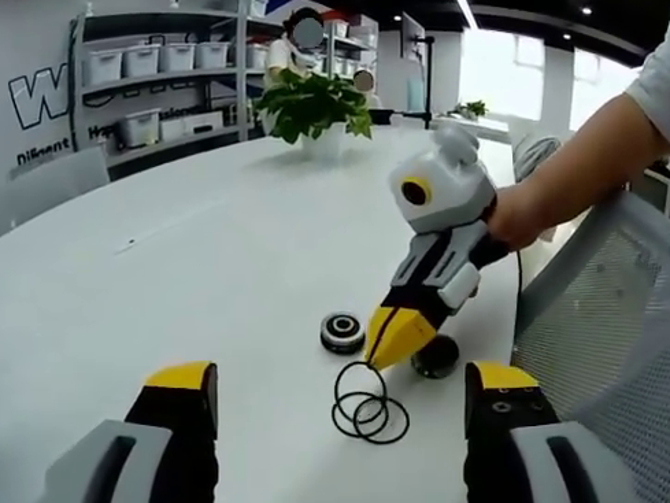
Is it pixel 224,398 or pixel 356,361 that's closer to the camera? Tell me briefly.
Answer: Looking at pixel 224,398 and pixel 356,361, the camera sits closer to pixel 224,398.
How far away does pixel 447,287 sit from the point where this was shot, in m? Tell me briefly.
Answer: The camera sees pixel 447,287 at a depth of 0.185 metres.
Where along the depth axis is pixel 361,261, counting from the camera, in m? Tell me briefly.
Answer: Measured from the camera, pixel 361,261 is 0.401 metres away.
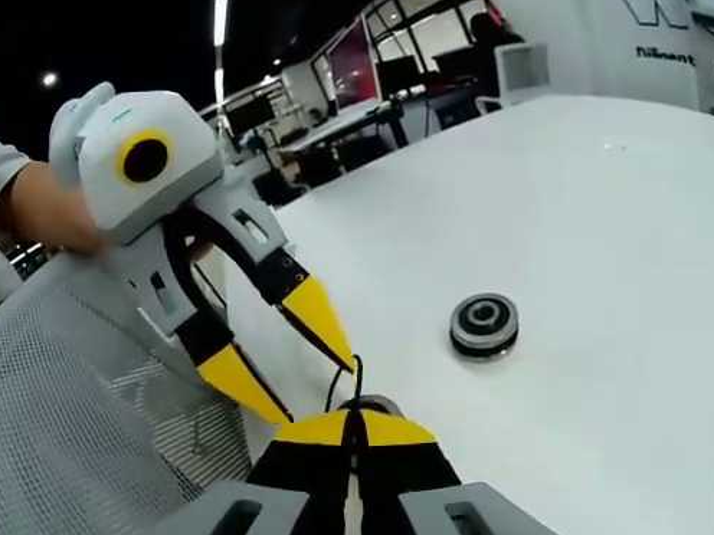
Is it pixel 507,377 or pixel 446,368 that's closer to the camera? Tell me briefly.
Answer: Looking at pixel 507,377 and pixel 446,368, the camera sits closer to pixel 507,377.
How far away does pixel 474,199 sit from the point where this was shot, in m? Tell me briefly.
Answer: The camera sees pixel 474,199 at a depth of 0.330 metres.
Where along the depth axis is pixel 583,399, counting from the camera, in m? Tell me briefly.
Answer: Measured from the camera, pixel 583,399 is 0.113 metres away.
